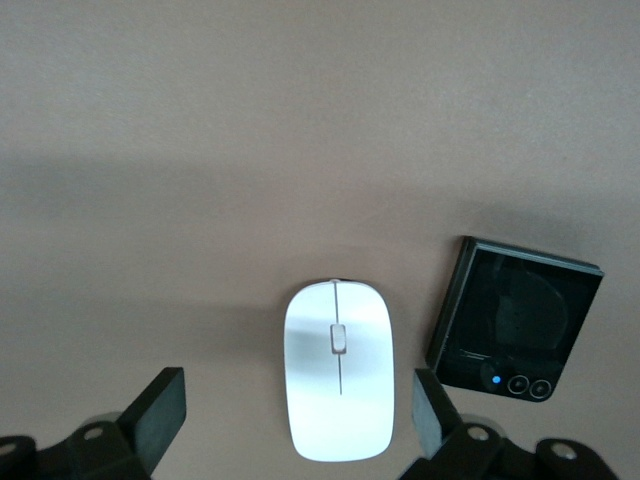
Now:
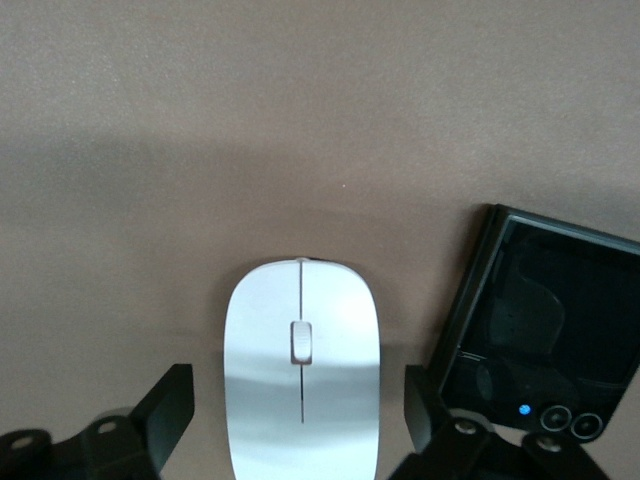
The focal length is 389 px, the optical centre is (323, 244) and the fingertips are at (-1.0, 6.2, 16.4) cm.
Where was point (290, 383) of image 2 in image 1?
[331, 366]
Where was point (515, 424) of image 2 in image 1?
[490, 390]
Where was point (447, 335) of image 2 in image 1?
[438, 331]
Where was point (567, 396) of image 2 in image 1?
[525, 368]
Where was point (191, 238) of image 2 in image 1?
[256, 268]
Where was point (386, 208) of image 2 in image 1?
[392, 242]
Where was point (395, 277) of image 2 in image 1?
[400, 289]
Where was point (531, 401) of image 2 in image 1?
[500, 373]
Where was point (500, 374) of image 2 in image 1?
[476, 355]
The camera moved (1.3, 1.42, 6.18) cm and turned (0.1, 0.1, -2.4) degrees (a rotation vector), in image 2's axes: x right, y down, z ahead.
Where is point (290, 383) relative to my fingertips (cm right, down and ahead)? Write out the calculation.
Match in image 1: (331, 366)
Lens distortion: small
With the camera's turn undone = (331, 366) rotated by (-0.1, -0.1, 2.4) degrees = (325, 367)
Parallax in x = 325 - 290 = 35 px
Pixels from centre = 325 - 323 = 2 px
Depth = (focal length * move right - pixels from centre * move ahead) / parallax = (389 * 1.3 - 2 * 6.18) / 35 = (505.7 - 12.36) / 35 = 493.34 / 35 = 14.1 cm
Right of the camera = (x - centre x) * depth / focal length = (290 - 323) * 14.1 / 389 = -1.2 cm
Down from the camera = (y - centre y) * depth / focal length = (383 - 244) * 14.1 / 389 = 5.0 cm
From the fingertips = (right, down, depth) - fingertips = (-1.2, 5.0, 14.1) - (-1.0, 6.2, 16.4) = (-0.2, -1.2, -2.3) cm
If I closed now, would that point be between the fingertips? maybe
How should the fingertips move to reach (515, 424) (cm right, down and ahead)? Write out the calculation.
Match in image 1: (490, 390)
Lens distortion: small
With the camera's turn undone = (490, 390) rotated by (-0.1, -0.1, 2.4) degrees = (483, 398)
Parallax in x = 483 - 515 = -32 px
Pixels from centre = 483 - 323 = 160 px
Depth = (focal length * move right - pixels from centre * move ahead) / parallax = (389 * 1.3 - 160 * 6.18) / (-32) = (505.7 - 988.8) / (-32) = -483.1 / (-32) = 15.1 cm
Right of the camera ≈ 7.6 cm
Down from the camera ≈ 7.1 cm
From the fingertips = (right, down, depth) - fingertips = (7.6, 7.1, 15.1) - (-1.0, 6.2, 16.4) = (8.6, 0.9, -1.3) cm
If I closed now, would that point be between the fingertips? no
